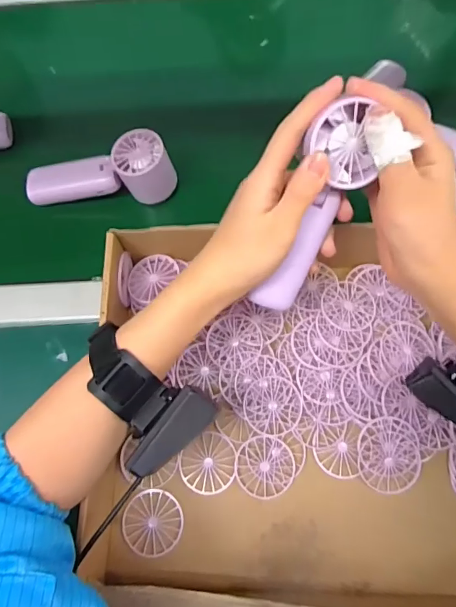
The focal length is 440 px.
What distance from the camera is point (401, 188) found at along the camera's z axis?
10.84 inches

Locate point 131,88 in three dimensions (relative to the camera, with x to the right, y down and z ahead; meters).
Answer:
(-0.248, -0.549, 1.128)

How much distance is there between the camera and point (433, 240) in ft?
0.90

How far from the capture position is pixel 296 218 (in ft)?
0.94

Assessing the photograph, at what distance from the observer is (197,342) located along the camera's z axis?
1.330 ft

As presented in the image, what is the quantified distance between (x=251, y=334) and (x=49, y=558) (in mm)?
229

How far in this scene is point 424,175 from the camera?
277 mm

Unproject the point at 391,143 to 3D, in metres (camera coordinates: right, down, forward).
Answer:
(0.097, -0.095, 0.261)

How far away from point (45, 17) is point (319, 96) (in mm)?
974

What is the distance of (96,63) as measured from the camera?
1.06 metres

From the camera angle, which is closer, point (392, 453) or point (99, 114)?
point (392, 453)

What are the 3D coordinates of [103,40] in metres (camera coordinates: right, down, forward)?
(-0.293, -0.622, 1.043)

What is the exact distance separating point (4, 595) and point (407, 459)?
30.3 centimetres

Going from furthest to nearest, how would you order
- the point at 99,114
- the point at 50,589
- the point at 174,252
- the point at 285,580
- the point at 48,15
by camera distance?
the point at 99,114 → the point at 48,15 → the point at 174,252 → the point at 285,580 → the point at 50,589

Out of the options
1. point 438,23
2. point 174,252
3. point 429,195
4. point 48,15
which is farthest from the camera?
point 48,15

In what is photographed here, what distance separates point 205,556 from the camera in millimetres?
360

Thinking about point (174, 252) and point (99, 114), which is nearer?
point (174, 252)

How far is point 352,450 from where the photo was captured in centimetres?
37.9

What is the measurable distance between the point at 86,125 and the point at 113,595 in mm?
1103

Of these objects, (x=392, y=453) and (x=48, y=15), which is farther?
(x=48, y=15)

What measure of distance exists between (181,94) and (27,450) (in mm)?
1097

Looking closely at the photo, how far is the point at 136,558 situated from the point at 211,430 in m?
0.12

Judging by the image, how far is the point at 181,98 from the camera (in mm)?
1165
